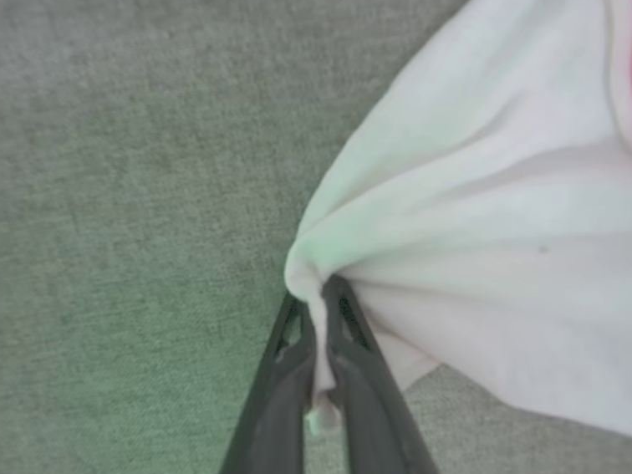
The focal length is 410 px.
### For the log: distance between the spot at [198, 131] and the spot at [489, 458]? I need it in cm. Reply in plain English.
Just about 12.1cm.

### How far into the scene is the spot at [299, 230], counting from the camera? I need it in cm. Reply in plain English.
The camera is 9.9cm from the spot at [299, 230].

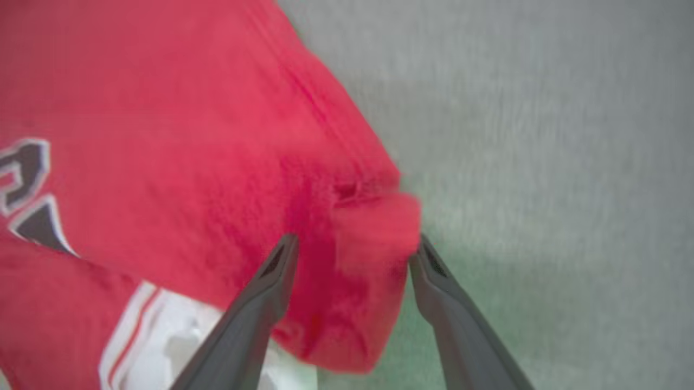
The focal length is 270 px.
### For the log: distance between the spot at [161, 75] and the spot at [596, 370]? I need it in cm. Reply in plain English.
Just about 24.6cm.

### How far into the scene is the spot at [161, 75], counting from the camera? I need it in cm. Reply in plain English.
The camera is 13.7cm from the spot at [161, 75].

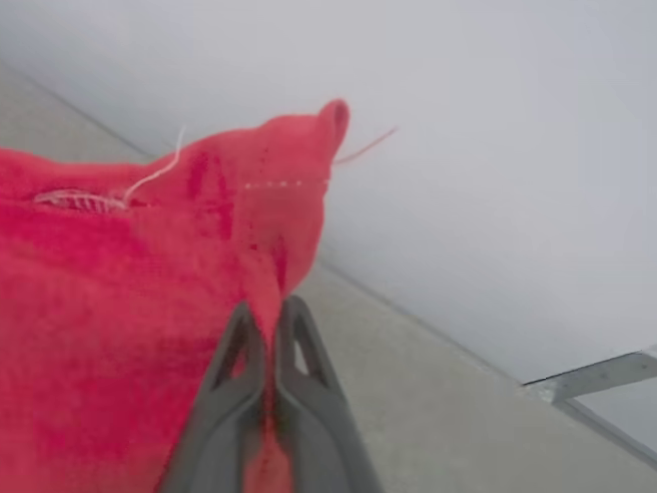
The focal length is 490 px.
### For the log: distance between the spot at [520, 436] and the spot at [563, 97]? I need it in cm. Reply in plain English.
Just about 21.6cm.

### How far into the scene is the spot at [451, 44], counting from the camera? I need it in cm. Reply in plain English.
The camera is 31.3cm from the spot at [451, 44].

